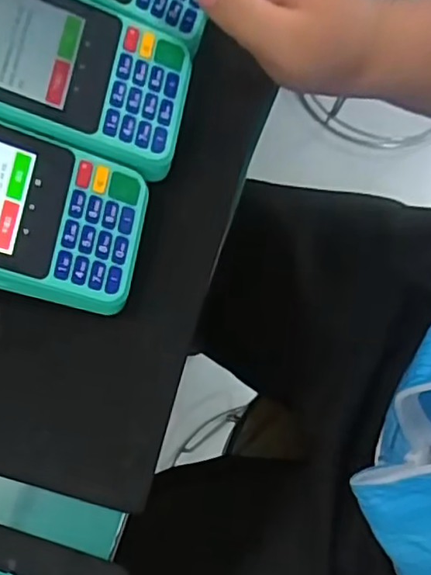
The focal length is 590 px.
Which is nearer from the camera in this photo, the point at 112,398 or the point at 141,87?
the point at 112,398

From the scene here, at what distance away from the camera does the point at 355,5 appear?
0.352 m

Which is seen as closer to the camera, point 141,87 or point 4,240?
point 4,240

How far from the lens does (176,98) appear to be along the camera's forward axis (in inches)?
12.78

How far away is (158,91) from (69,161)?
0.060 metres

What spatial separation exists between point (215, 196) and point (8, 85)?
116 mm

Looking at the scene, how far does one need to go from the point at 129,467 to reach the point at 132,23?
0.225 m

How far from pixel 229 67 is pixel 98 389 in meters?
0.191

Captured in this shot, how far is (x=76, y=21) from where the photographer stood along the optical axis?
12.47 inches

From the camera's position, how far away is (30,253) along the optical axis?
274mm

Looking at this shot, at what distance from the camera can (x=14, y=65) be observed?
294 millimetres

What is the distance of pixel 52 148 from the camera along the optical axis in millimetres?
296

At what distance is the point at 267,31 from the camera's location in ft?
1.048

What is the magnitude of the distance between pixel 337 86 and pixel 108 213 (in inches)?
6.11

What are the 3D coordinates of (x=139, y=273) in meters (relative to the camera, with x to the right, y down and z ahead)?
(-0.041, -0.005, 0.309)

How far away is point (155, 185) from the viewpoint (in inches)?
12.81

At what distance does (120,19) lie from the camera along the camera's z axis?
33.0 cm

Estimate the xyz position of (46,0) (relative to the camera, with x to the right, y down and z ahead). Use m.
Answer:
(-0.086, -0.136, 0.314)

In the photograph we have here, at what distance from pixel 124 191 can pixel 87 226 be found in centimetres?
2.8

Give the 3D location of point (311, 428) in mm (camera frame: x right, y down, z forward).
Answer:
(79, 122, 496)
